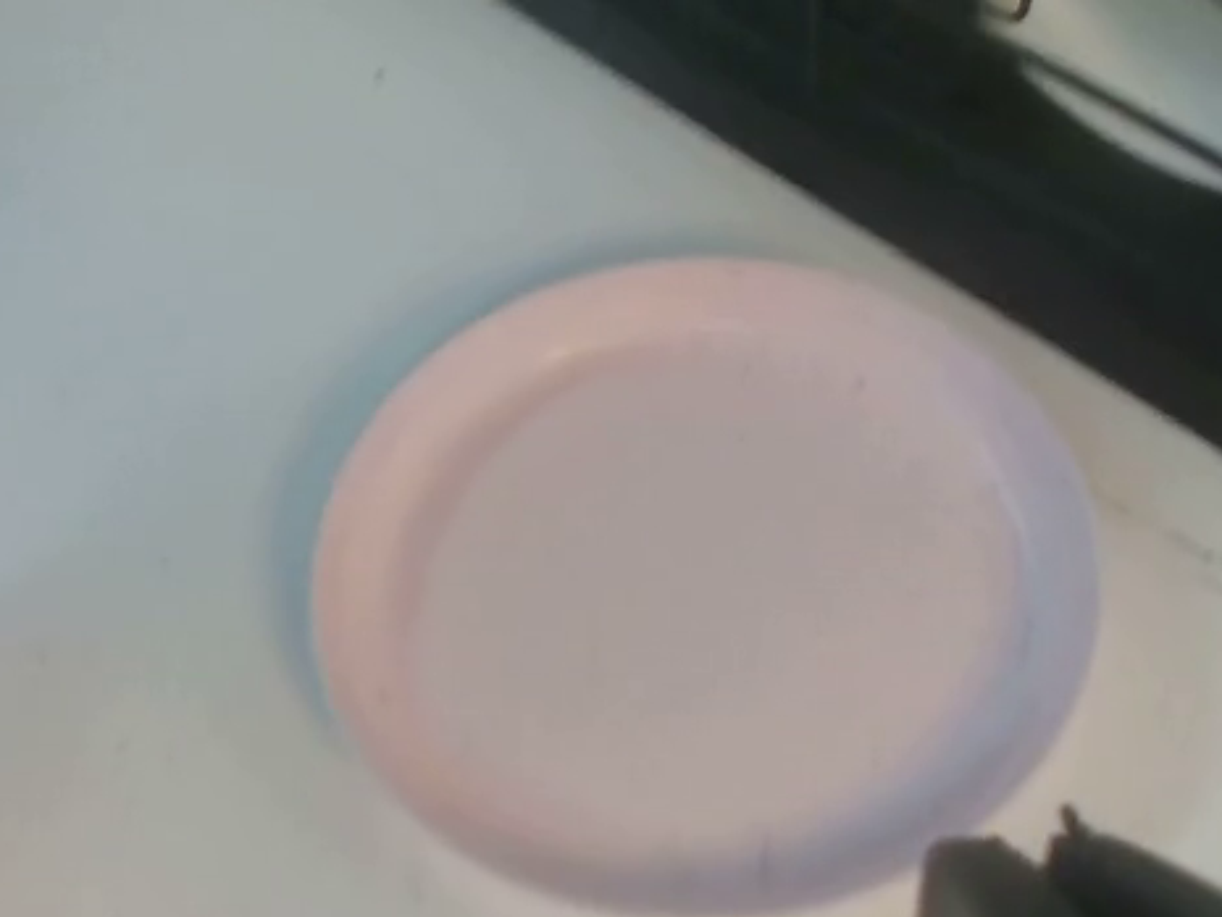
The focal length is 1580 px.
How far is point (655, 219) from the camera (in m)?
0.457
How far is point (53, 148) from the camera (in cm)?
51.8
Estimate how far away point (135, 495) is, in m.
0.448
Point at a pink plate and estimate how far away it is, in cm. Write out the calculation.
Location: (705, 592)
Opposite edges: (314, 585), (1094, 585)
Apparent span = 1094 - 314 = 780 px
True span ~ 18.9 cm
Depth = focal length * true span / apparent span = 1580 * 18.9 / 780 = 38.3 cm
